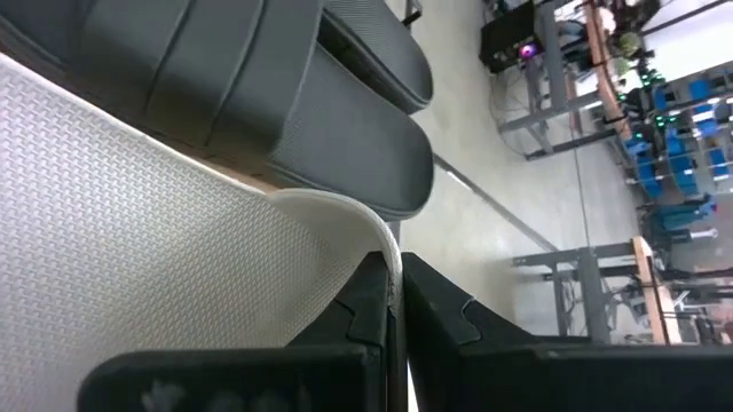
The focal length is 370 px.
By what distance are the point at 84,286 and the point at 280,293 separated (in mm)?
56

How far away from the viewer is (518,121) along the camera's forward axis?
322.2 cm

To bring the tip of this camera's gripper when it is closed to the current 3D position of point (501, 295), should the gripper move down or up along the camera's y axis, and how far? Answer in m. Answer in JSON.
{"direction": "down", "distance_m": 0.631}

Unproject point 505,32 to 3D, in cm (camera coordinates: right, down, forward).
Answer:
(125.0, -152.5, 329.0)

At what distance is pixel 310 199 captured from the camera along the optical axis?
12.1cm

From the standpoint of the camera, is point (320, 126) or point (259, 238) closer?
point (259, 238)

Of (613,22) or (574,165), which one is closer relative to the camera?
(613,22)

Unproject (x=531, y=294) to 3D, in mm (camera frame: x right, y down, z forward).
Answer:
(1349, 736, 2997)

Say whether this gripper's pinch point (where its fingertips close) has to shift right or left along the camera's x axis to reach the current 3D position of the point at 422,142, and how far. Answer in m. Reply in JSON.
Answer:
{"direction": "right", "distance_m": 0.032}

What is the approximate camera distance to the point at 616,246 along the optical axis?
249.4 centimetres

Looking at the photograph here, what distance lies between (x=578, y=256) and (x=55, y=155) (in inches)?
119.19

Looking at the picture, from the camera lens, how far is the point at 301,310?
12.7cm

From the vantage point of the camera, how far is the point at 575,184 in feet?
14.998

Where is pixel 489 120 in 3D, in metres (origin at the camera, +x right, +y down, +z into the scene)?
(1.071, -0.716, 3.200)

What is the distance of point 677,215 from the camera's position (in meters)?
5.367

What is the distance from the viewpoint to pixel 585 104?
292.0cm

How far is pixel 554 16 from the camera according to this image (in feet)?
10.537

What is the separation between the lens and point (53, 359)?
0.334ft

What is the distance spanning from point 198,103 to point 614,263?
326.6cm

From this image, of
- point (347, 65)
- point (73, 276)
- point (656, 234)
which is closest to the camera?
point (73, 276)

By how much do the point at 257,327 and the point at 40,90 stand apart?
9.5cm

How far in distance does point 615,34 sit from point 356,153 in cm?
386.9

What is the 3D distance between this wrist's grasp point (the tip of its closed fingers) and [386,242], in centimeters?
1.3

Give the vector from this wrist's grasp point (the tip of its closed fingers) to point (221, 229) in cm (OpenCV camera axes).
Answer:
(-5.7, -1.0, 1.0)

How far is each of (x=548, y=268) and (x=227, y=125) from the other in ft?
11.443

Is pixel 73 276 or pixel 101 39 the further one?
pixel 101 39

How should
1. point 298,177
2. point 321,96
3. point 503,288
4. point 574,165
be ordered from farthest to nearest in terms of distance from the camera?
point 574,165 > point 503,288 > point 321,96 > point 298,177
